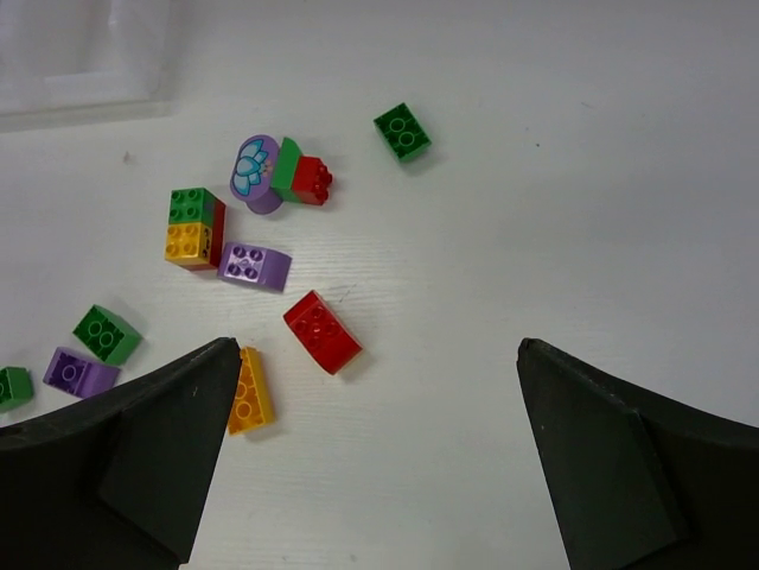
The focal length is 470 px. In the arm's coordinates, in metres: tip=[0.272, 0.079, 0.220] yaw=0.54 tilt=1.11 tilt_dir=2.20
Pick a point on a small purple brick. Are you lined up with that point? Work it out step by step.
Small purple brick: at (246, 264)
Going straight down, the gripper lands at: (431, 378)
Offset right in the picture ≈ -0.151 m
Offset up in the picture ≈ 0.096 m
Picture right, in the arm's axes = (cos(yaw), sin(yaw)) = (cos(0.54), sin(0.54)) = (0.858, 0.514)
Picture up, in the arm's axes = (-sin(yaw), cos(yaw)) = (-0.514, 0.858)
Move = offset right × picture right + offset up × picture up = -0.151 × (0.858, 0.514) + 0.096 × (-0.514, 0.858) = (-0.179, 0.005) m
New position = tip + move = (0.272, 0.079) + (-0.179, 0.005) = (0.093, 0.084) m
Distance to move = √((-0.179)² + 0.005²) = 0.179 m
Lined up (within 0.02 m)? 0.179 ≥ 0.02, so no
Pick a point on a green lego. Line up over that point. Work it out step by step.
Green lego: at (404, 135)
Going straight down, the gripper lands at: (431, 378)
Offset right in the picture ≈ -0.014 m
Offset up in the picture ≈ 0.202 m
Picture right, in the arm's axes = (cos(yaw), sin(yaw)) = (cos(0.54), sin(0.54)) = (0.858, 0.514)
Picture up, in the arm's axes = (-sin(yaw), cos(yaw)) = (-0.514, 0.858)
Move = offset right × picture right + offset up × picture up = -0.014 × (0.858, 0.514) + 0.202 × (-0.514, 0.858) = (-0.116, 0.166) m
New position = tip + move = (0.272, 0.079) + (-0.116, 0.166) = (0.156, 0.245) m
Distance to move = √((-0.116)² + 0.166²) = 0.203 m
Lined up before the move (within 0.02 m)? 0.203 ≥ 0.02, so no
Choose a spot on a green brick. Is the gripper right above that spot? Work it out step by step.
Green brick: at (112, 339)
Going straight down, the gripper lands at: (431, 378)
Offset right in the picture ≈ -0.271 m
Offset up in the picture ≈ 0.036 m
Picture right, in the arm's axes = (cos(yaw), sin(yaw)) = (cos(0.54), sin(0.54)) = (0.858, 0.514)
Picture up, in the arm's axes = (-sin(yaw), cos(yaw)) = (-0.514, 0.858)
Move = offset right × picture right + offset up × picture up = -0.271 × (0.858, 0.514) + 0.036 × (-0.514, 0.858) = (-0.251, -0.108) m
New position = tip + move = (0.272, 0.079) + (-0.251, -0.108) = (0.021, -0.029) m
Distance to move = √((-0.251)² + (-0.108)²) = 0.273 m
Lined up (within 0.02 m)? 0.273 ≥ 0.02, so no
